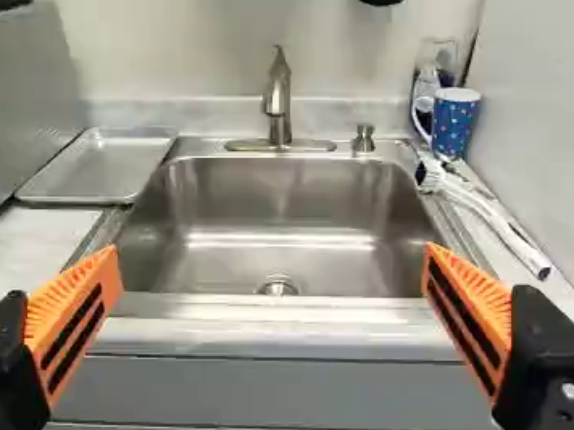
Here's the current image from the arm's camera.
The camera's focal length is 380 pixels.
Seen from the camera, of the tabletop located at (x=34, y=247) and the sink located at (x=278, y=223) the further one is the sink.
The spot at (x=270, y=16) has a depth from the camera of 81.3 centimeters.
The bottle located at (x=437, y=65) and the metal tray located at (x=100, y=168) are 77.1 centimeters apart.
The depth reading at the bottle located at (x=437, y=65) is 83.6 centimeters.
